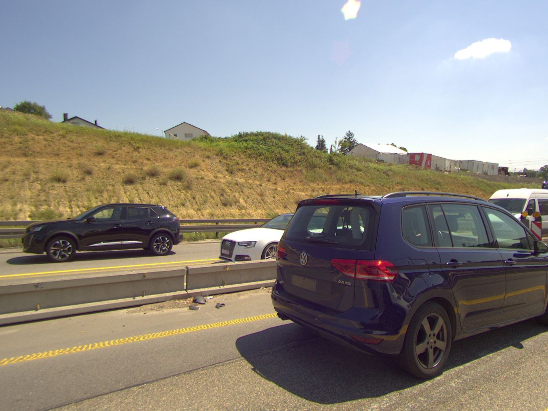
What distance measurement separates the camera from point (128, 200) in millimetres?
17826

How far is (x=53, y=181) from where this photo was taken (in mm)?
16994

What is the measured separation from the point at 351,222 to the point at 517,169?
3780 inches

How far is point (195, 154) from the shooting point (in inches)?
976

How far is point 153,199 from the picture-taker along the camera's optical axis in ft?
60.3

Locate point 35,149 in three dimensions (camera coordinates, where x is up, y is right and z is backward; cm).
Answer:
(295, -1317, -1845)

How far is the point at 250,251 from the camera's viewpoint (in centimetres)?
252

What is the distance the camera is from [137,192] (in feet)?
60.9

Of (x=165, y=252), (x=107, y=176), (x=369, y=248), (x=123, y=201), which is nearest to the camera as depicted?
(x=369, y=248)

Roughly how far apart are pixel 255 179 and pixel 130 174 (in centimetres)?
890

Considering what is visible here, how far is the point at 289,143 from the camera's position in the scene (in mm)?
32017

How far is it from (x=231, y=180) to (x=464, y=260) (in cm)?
2080

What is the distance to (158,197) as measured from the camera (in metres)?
18.8

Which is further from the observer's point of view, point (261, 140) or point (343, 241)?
point (261, 140)

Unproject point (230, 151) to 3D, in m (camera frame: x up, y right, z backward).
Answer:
(4.19, -3.50, -27.23)

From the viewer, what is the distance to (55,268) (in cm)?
759

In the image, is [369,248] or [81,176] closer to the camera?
[369,248]

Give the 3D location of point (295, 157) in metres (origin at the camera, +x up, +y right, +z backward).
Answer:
(4.03, 1.82, -29.57)

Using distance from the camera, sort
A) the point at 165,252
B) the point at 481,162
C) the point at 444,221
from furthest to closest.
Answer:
the point at 481,162
the point at 165,252
the point at 444,221

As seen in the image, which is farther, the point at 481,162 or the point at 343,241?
the point at 481,162

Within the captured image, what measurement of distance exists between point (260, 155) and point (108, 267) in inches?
840

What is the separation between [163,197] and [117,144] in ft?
19.3

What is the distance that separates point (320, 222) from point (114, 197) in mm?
17318
